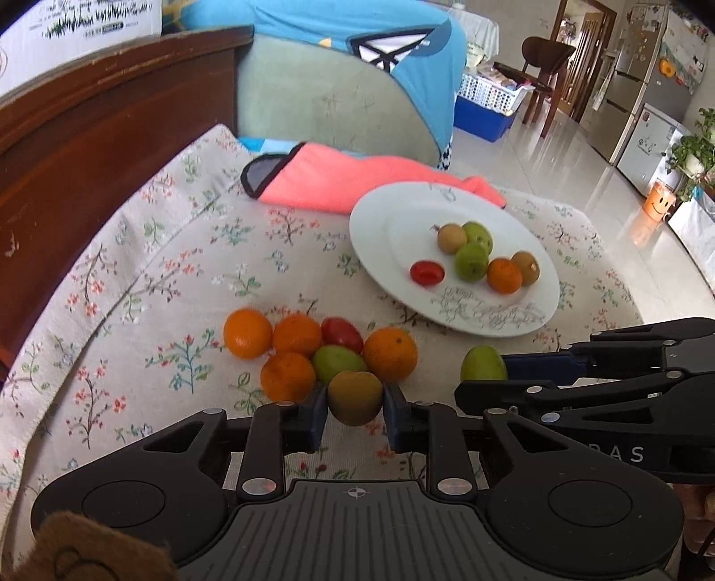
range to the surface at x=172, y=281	0.23 m
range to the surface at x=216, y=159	0.34 m
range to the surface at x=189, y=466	0.06 m
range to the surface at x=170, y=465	0.06 m
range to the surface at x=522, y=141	1.75 m
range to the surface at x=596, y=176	1.76 m
